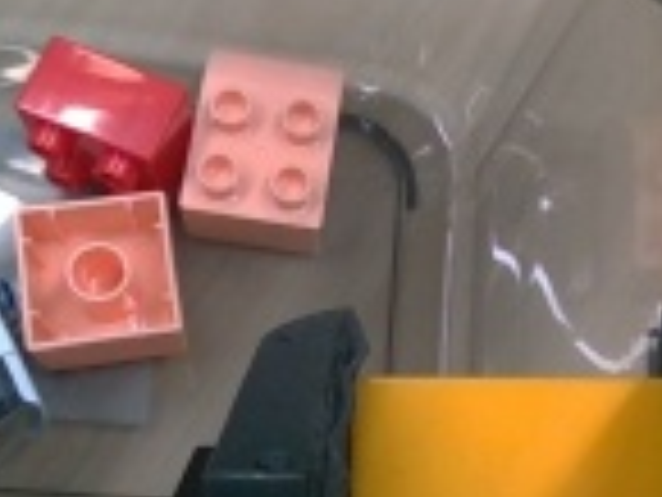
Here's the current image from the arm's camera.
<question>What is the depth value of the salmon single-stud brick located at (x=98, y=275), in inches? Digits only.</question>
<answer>8.6</answer>
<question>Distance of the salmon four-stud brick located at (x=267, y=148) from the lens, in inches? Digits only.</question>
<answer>9.1</answer>
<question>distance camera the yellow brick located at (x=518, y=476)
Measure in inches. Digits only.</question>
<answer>3.6</answer>
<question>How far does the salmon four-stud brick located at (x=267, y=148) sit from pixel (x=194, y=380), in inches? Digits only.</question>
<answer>2.2</answer>
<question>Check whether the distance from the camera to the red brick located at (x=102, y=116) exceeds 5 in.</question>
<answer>yes</answer>
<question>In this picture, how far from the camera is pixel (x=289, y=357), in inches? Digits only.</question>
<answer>3.8</answer>
